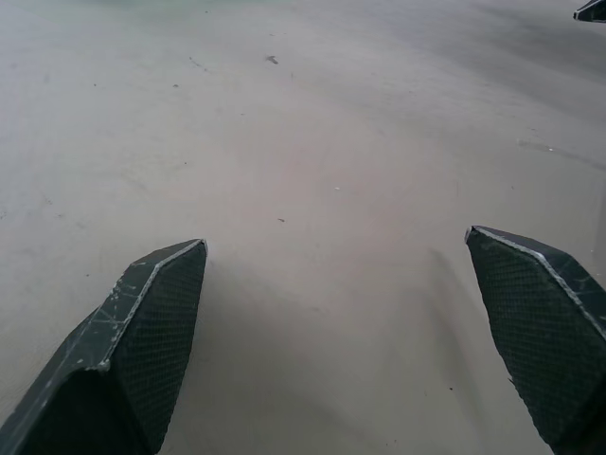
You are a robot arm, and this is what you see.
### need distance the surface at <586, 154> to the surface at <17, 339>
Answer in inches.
8.5in

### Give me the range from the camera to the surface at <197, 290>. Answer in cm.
9.3cm

